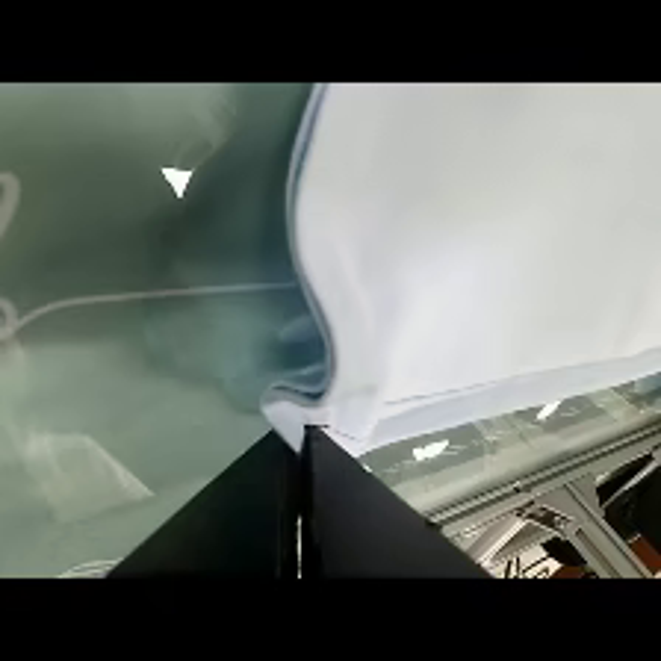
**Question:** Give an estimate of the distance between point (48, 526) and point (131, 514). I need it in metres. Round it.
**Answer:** Straight line: 0.03 m.

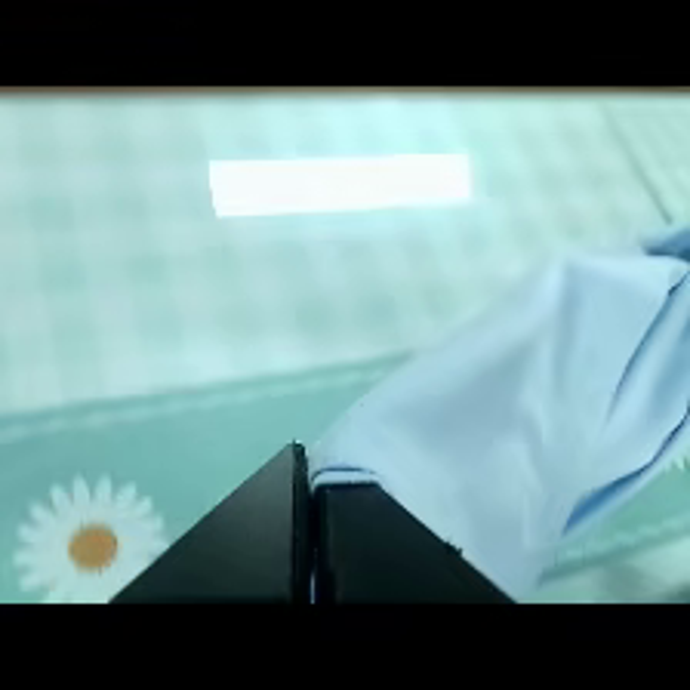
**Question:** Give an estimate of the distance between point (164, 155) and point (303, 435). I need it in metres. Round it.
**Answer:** Straight line: 0.34 m.

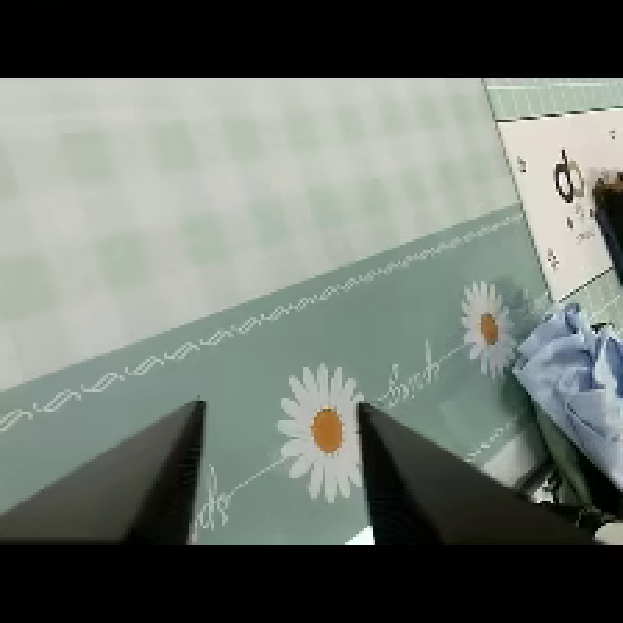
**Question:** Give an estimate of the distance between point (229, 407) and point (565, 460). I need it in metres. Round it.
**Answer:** Straight line: 0.49 m.

